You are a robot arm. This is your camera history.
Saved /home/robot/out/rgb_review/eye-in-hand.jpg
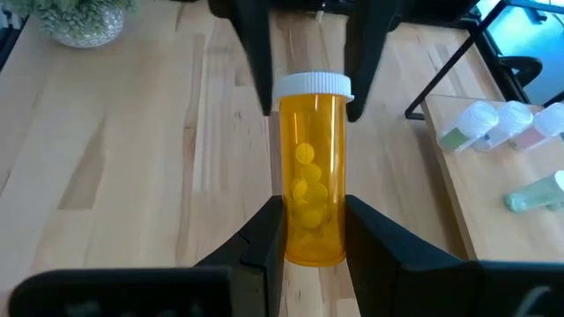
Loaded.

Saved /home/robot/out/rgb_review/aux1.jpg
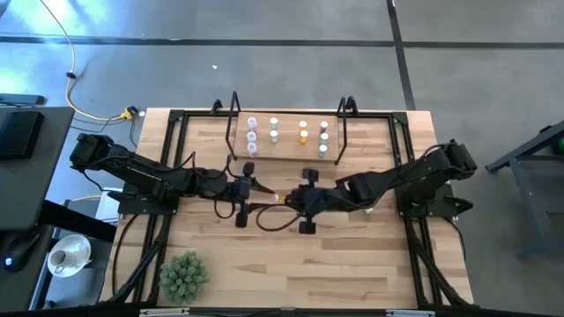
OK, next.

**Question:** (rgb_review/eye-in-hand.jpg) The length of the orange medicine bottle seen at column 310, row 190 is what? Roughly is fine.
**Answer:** About 65mm, I think.

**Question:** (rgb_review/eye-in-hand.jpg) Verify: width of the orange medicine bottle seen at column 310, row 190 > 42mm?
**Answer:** No.

